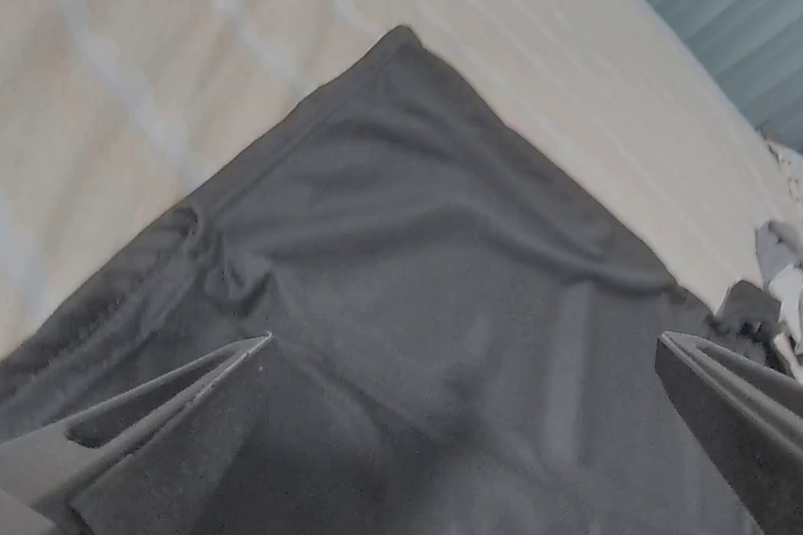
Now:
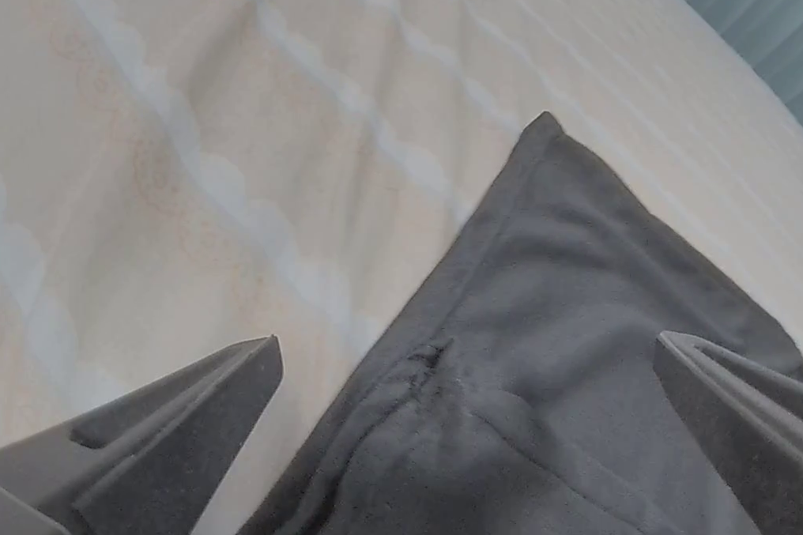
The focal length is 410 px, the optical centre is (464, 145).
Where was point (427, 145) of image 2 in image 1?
[284, 41]
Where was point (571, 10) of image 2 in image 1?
out of view
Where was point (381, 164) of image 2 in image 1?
[238, 50]
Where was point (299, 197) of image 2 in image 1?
[161, 67]
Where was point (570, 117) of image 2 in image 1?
[438, 37]
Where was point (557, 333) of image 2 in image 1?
[379, 200]
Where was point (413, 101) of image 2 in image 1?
[280, 7]
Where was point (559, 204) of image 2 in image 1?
[404, 99]
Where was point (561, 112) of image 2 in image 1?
[426, 30]
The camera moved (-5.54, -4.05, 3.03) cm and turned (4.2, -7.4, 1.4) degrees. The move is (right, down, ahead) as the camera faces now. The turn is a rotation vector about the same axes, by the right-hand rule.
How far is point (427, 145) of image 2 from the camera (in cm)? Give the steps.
Same point in image 1: (284, 41)
Lens distortion: too large to triangulate
Depth by eye ≈ 20.3 cm
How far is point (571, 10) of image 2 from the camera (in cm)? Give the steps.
Same point in image 1: out of view, so can't triangulate
Depth by eye ≈ 43.7 cm
